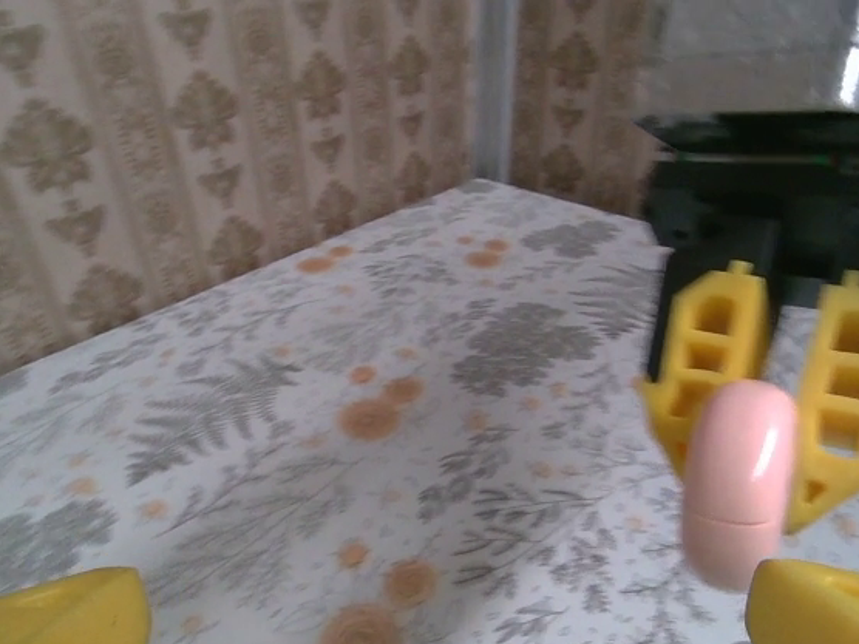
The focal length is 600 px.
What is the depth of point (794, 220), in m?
0.159
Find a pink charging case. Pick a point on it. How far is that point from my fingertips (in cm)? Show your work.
Where the fingertips would meet: at (446, 591), depth ≈ 9.4 cm
Pink charging case: at (740, 451), depth ≈ 12.5 cm
Ahead = object depth − fingertip depth = 12.5 − 9.4 = 3.1 cm
Right of the fingertips ≈ 6.2 cm
Down from the fingertips ≈ -1.8 cm
Total distance = √(ahead² + right² + down²) = √(3.1² + 6.2² + (-1.8)²) = 7.2 cm
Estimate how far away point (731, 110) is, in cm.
10.6
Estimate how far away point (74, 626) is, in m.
0.078
